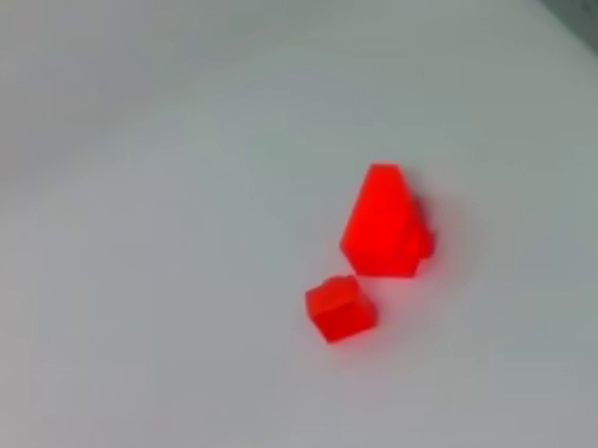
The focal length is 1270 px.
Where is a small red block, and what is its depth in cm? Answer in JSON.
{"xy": [340, 308], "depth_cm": 35.3}
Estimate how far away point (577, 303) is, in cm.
34.1
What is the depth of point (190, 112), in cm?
45.0
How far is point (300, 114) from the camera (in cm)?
43.0
